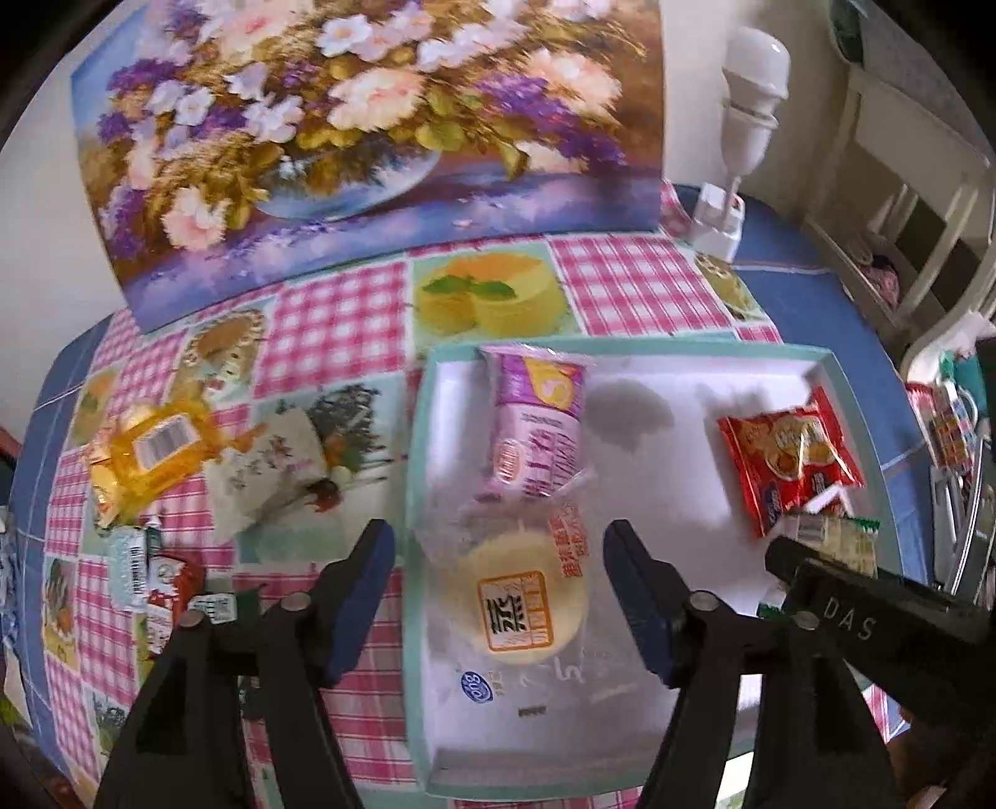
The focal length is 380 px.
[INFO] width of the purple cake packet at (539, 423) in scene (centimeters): 4.1
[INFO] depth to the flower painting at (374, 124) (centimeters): 21.8
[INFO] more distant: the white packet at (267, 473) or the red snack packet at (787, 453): white packet
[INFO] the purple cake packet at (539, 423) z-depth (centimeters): 17.2
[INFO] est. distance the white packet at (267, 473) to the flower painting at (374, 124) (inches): 10.5
